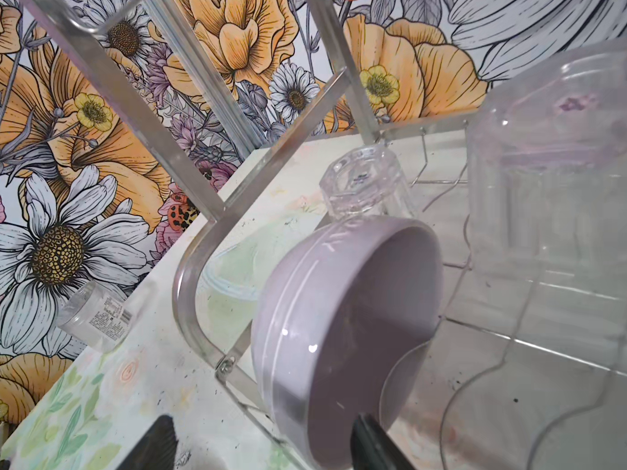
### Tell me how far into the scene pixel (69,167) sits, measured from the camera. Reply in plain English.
Its depth is about 19.3 inches.

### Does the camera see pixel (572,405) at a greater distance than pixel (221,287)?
No.

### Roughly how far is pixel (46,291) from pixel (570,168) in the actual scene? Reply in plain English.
It comes to 27.1 inches.

